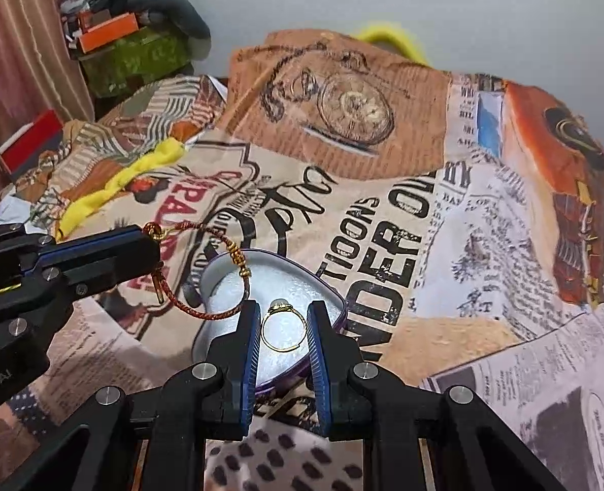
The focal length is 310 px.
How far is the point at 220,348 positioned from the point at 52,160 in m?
0.929

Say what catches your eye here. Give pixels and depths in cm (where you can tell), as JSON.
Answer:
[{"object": "bedspread", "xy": [465, 223], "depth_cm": 25.6}, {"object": "gold ring", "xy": [282, 328]}, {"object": "purple-rimmed tin", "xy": [329, 292]}, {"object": "bracelet", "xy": [212, 304]}]

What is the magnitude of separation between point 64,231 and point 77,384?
29.6 cm

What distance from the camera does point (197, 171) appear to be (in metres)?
0.411

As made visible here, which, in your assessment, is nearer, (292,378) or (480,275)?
(292,378)

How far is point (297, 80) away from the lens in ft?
1.454

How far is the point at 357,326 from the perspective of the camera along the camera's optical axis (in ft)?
0.700

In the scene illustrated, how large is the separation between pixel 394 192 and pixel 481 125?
13.83 inches

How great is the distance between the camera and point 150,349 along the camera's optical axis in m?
0.212

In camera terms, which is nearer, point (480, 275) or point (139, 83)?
point (480, 275)

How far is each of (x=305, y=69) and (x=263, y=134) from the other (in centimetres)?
13.3

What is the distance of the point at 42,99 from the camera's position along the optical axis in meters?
1.100

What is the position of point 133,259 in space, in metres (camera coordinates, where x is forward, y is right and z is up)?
(0.115, -0.068, -0.006)

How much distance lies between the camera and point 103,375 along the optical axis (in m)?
0.188

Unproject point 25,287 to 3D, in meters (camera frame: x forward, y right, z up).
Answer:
(0.077, -0.096, -0.016)

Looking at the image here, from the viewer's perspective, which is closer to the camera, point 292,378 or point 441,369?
point 441,369

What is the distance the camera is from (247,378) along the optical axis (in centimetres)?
7.9

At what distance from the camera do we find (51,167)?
644mm
